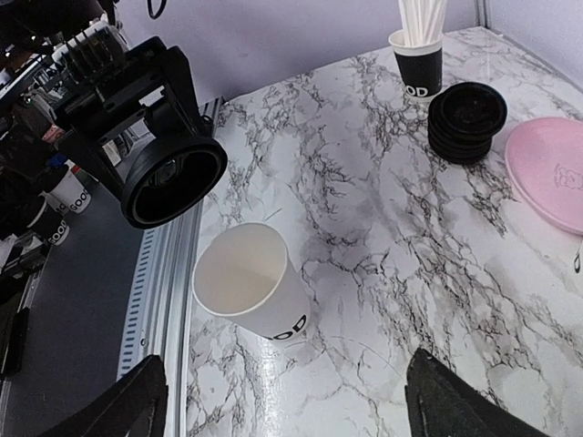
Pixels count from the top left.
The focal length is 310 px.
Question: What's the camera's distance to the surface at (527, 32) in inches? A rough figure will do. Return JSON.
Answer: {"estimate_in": 18}

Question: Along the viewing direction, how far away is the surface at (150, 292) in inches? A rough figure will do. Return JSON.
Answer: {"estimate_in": 17}

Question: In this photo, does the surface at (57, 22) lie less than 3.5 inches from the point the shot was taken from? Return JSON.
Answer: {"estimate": false}

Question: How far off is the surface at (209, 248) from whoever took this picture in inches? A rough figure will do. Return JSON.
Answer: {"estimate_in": 11}

